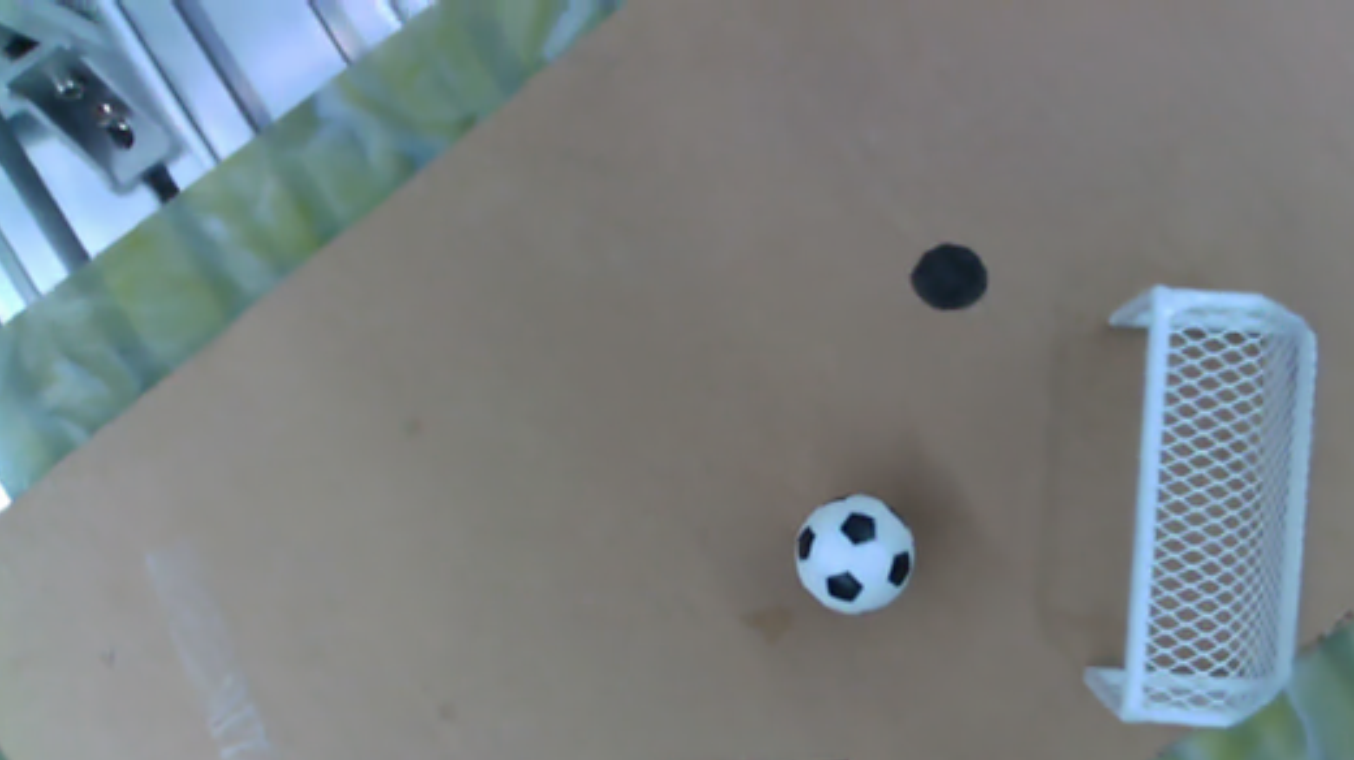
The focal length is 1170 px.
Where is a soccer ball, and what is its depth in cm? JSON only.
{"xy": [852, 537], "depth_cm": 33.9}
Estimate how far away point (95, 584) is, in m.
0.399
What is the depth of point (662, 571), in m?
0.380
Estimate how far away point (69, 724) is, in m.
0.401
